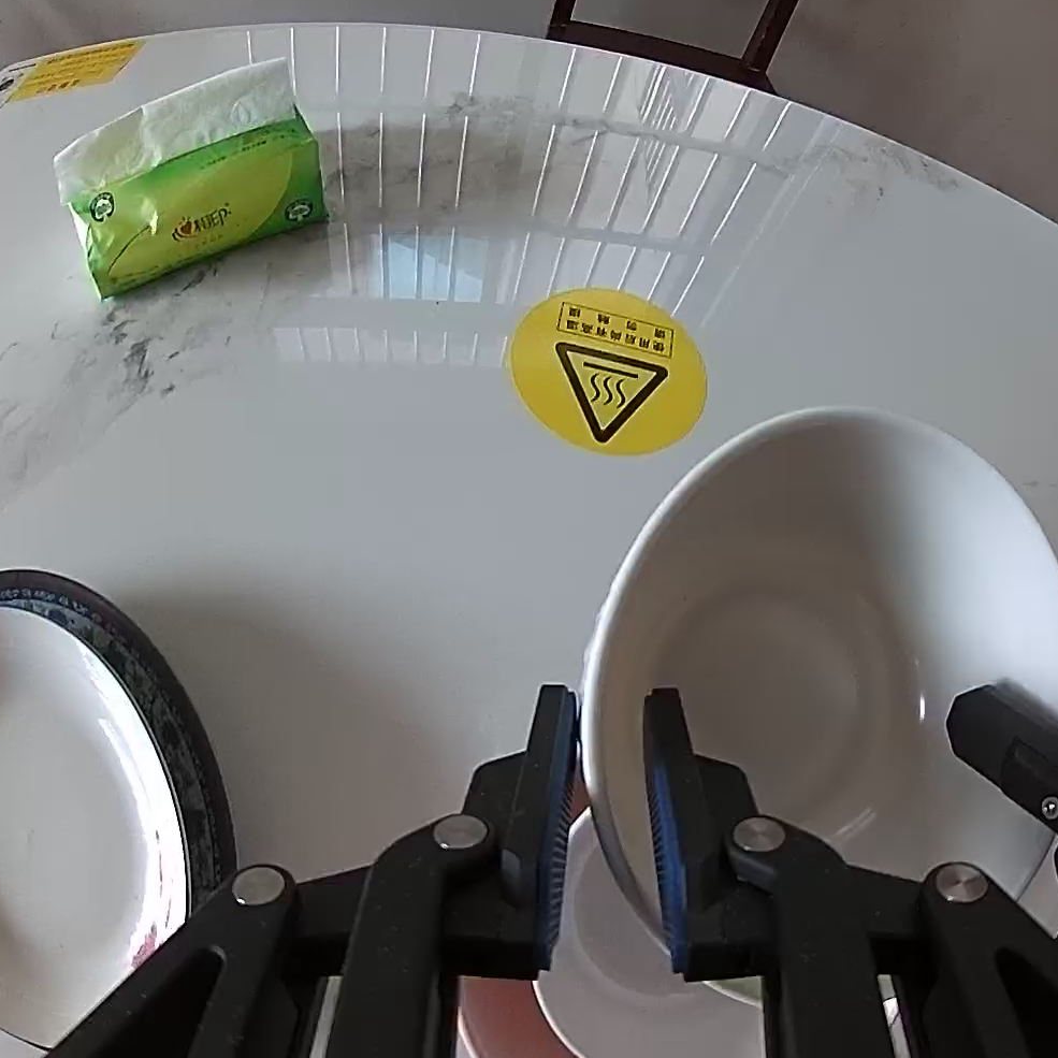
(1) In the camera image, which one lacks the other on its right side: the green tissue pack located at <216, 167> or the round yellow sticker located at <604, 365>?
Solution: the round yellow sticker
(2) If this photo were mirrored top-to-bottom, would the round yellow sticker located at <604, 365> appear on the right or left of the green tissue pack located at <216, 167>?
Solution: right
